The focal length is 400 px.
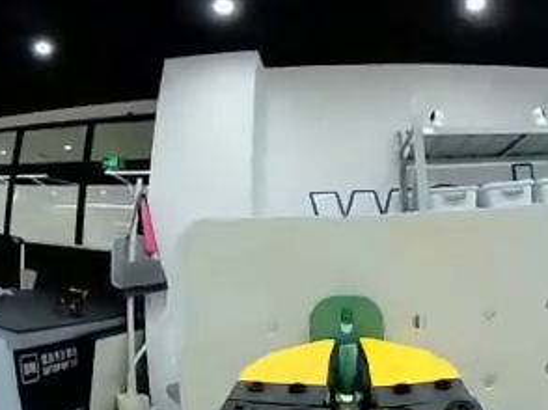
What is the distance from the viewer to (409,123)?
2614 millimetres

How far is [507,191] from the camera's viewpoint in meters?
1.85

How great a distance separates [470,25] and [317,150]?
5.031 ft

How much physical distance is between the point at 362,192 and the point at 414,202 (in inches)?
14.30

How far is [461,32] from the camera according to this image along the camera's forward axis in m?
2.59

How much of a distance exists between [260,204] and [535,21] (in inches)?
99.86

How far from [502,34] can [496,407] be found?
3.25 meters

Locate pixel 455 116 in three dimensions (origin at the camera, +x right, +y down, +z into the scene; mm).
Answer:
(1298, -623, 2562)

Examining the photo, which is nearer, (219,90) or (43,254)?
(219,90)

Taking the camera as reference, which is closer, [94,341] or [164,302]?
[94,341]

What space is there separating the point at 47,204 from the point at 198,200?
2102mm

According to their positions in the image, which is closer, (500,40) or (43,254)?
(500,40)

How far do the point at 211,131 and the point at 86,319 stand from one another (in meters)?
1.42

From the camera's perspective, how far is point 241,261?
141mm

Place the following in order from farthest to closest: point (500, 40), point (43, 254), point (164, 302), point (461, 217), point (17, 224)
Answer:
point (17, 224)
point (43, 254)
point (500, 40)
point (164, 302)
point (461, 217)

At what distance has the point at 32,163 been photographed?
364.3cm

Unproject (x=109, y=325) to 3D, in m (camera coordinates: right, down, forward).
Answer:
(-0.959, 0.700, 2.057)

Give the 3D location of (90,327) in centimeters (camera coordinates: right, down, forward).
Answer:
(-100.3, 67.1, 189.7)

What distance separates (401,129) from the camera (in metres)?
2.61

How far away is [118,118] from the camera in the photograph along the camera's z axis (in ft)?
11.50

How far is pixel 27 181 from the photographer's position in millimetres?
3617

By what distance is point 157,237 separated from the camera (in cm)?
248.2

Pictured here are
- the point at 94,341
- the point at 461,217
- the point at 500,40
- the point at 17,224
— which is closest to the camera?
the point at 461,217
